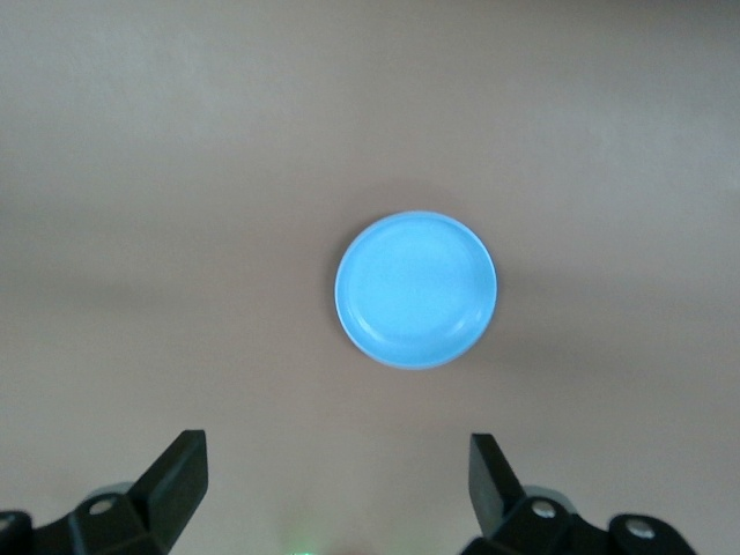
You point straight at the plate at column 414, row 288 after moving 2.7 in to the right and 0.0 in up.
Along the tool axis, the plate sits beyond the tool tip by 16.0 in.
